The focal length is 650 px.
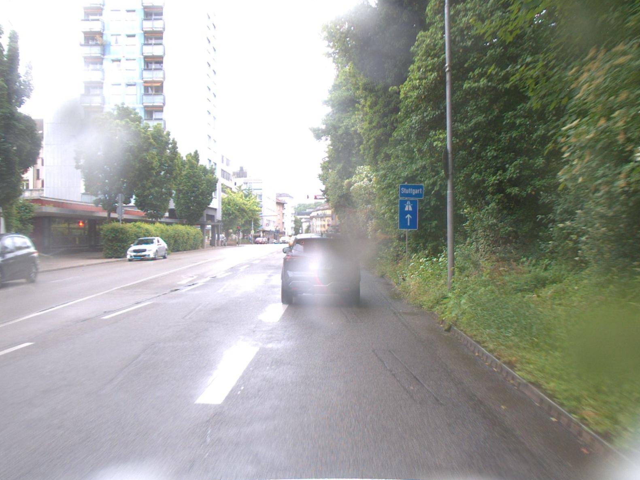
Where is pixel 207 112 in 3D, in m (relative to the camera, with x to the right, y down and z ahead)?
(-13.36, -14.38, 77.11)

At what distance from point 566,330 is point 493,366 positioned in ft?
3.36

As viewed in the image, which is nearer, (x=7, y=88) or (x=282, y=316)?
(x=282, y=316)

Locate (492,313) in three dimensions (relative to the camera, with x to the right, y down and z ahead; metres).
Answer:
(2.27, 0.92, 8.66)

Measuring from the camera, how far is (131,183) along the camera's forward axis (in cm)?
4666

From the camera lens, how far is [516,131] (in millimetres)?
12869

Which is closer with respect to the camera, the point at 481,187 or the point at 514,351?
the point at 514,351

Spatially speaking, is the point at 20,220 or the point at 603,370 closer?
the point at 603,370

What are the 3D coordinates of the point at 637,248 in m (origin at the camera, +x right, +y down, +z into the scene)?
(4.24, 0.10, 8.77)

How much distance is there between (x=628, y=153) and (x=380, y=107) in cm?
1692

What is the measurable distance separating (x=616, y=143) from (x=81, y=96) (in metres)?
77.3

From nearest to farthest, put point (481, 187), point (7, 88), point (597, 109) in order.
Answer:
point (597, 109)
point (481, 187)
point (7, 88)

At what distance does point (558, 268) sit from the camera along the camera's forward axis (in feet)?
39.9

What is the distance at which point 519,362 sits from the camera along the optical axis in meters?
7.55

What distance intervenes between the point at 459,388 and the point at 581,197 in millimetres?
5801

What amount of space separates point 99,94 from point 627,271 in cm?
7532

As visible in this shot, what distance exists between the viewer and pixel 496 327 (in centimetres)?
834

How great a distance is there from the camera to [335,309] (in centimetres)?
1397

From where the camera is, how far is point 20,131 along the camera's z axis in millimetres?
26065

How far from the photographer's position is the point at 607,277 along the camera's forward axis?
921cm

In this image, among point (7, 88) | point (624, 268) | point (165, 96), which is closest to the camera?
point (624, 268)

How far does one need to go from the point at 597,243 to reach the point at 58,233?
49.7m

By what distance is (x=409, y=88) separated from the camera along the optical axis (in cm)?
1468
